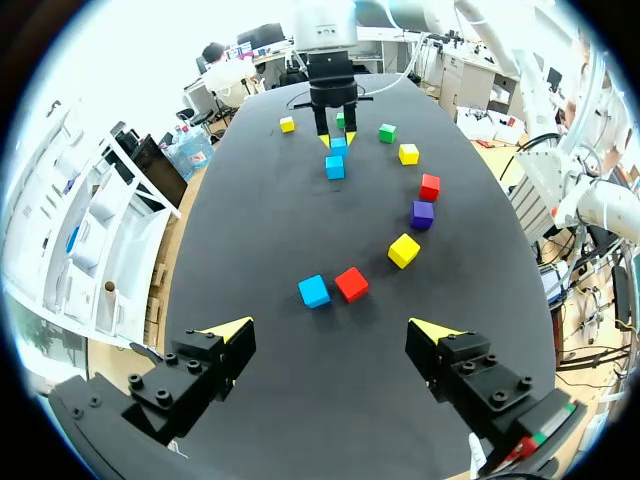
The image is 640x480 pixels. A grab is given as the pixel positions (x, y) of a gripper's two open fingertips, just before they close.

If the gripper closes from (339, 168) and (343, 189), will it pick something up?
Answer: No

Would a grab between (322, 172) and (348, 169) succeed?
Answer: Yes

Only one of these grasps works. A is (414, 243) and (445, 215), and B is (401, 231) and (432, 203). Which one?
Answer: B

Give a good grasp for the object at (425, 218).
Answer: [[403, 216], [435, 220]]

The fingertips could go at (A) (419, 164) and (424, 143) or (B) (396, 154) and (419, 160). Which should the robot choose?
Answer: B

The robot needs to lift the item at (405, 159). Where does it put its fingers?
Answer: [[395, 158], [419, 157]]

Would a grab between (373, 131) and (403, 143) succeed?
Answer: Yes

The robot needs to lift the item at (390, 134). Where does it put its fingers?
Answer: [[376, 133], [399, 140]]

